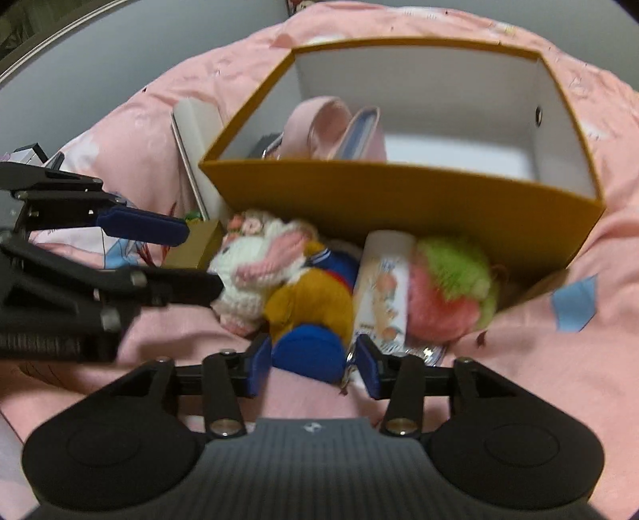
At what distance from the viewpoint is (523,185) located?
134 millimetres

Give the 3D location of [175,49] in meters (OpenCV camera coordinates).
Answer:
(-0.728, -1.114, 1.078)

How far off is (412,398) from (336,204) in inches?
6.54

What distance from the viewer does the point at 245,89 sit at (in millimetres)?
328

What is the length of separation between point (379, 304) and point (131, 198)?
24.9cm

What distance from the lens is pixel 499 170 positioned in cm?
26.4

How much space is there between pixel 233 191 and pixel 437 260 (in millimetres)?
173

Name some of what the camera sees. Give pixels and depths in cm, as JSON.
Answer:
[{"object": "printed white tube", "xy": [383, 288], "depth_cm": 20.4}, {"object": "pink-green plush strawberry", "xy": [447, 292], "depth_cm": 18.0}, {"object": "orange-and-blue plush doll", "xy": [312, 304], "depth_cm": 18.0}]

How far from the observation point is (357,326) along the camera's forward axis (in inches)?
8.20

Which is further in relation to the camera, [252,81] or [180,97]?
[252,81]

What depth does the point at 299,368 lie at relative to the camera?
0.17 meters

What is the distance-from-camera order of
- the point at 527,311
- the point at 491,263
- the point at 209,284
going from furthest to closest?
the point at 491,263, the point at 527,311, the point at 209,284

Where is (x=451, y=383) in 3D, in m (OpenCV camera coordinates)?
(0.041, 0.035, 0.081)

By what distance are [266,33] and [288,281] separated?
0.66 metres

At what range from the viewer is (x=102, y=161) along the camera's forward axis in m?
0.23

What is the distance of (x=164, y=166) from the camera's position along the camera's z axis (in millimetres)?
266

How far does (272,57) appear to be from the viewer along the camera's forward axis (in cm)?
42.0

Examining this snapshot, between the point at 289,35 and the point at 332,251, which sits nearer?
the point at 332,251
